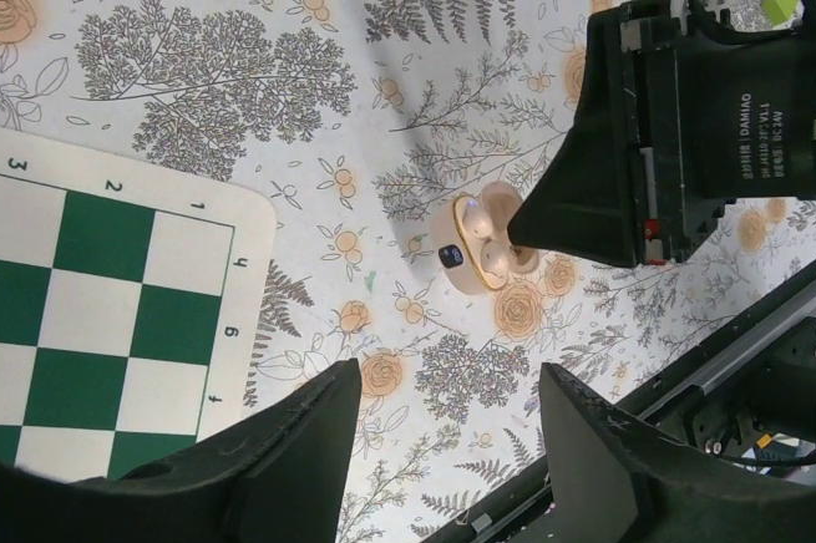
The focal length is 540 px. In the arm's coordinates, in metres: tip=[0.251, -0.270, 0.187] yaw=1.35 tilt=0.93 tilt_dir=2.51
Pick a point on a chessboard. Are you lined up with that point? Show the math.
Chessboard: at (97, 252)
Spot straight below the gripper: (302, 324)
Gap right in the picture ≈ -0.098 m
Gap up in the picture ≈ 0.038 m
Picture right, in the arm's axes = (cos(yaw), sin(yaw)) = (cos(1.35), sin(1.35)) = (0.219, 0.976)
Picture up, in the arm's axes = (-sin(yaw), cos(yaw)) = (-0.976, 0.219)
Move = gap right × picture right + gap up × picture up = -0.098 × (0.219, 0.976) + 0.038 × (-0.976, 0.219) = (-0.059, -0.087) m
Target = tip + move = (0.251, -0.270) + (-0.059, -0.087) = (0.192, -0.357) m
Length of the move = √((-0.059)² + (-0.087)²) = 0.105 m
Lined up (within 0.02 m)? 0.105 ≥ 0.02, so no
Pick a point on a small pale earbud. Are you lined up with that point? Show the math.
Small pale earbud: at (476, 217)
Spot straight below the gripper: (302, 324)
Gap right in the picture ≈ 0.073 m
Gap up in the picture ≈ 0.057 m
Picture right, in the arm's axes = (cos(yaw), sin(yaw)) = (cos(1.35), sin(1.35)) = (0.219, 0.976)
Picture up, in the arm's axes = (-sin(yaw), cos(yaw)) = (-0.976, 0.219)
Move = gap right × picture right + gap up × picture up = 0.073 × (0.219, 0.976) + 0.057 × (-0.976, 0.219) = (-0.040, 0.084) m
Target = tip + move = (0.251, -0.270) + (-0.040, 0.084) = (0.211, -0.186) m
Length of the move = √((-0.040)² + 0.084²) = 0.093 m
Lined up (within 0.02 m)? 0.093 ≥ 0.02, so no
